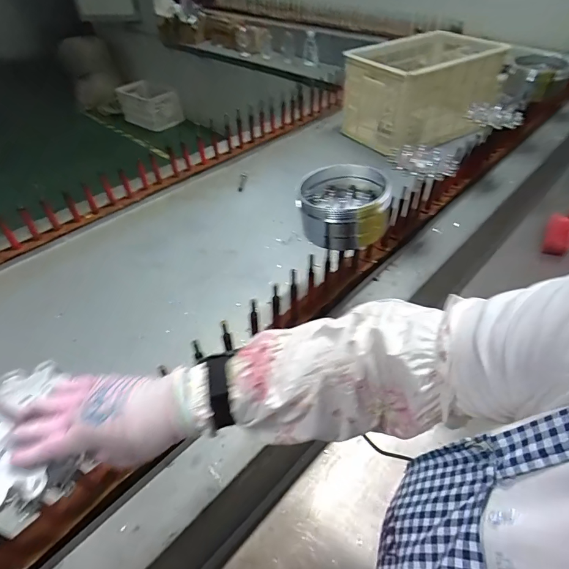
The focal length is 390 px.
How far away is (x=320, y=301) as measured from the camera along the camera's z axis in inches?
30.17

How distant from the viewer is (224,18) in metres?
2.09

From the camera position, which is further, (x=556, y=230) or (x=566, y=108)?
(x=566, y=108)

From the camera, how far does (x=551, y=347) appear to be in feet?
0.85

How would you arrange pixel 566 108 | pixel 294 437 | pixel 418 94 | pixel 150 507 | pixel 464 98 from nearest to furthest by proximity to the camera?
pixel 294 437 < pixel 150 507 < pixel 418 94 < pixel 464 98 < pixel 566 108

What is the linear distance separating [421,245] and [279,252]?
33.8cm

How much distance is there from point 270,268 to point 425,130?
26.93 inches

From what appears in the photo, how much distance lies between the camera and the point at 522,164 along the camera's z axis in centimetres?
117.2

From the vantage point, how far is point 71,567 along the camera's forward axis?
486 millimetres

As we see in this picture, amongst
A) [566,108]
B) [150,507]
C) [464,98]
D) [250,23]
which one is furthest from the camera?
[250,23]

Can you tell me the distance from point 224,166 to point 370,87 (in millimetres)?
480

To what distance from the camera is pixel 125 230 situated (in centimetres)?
95.6

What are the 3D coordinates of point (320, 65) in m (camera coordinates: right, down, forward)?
(0.181, -1.089, 1.917)

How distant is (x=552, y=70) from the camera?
1029 mm

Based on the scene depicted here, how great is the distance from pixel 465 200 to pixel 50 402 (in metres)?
1.01

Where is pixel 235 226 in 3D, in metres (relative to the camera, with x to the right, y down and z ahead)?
(-0.125, -0.148, 0.991)

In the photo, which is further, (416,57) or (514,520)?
(416,57)

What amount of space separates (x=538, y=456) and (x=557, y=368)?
0.06 metres

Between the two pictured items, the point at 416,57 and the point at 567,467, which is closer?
the point at 567,467

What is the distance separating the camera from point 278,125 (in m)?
1.30

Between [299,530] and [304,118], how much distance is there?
3.967 feet

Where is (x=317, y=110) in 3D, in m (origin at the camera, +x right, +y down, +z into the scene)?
(0.117, -0.609, 1.350)

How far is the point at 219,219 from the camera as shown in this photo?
1024 millimetres
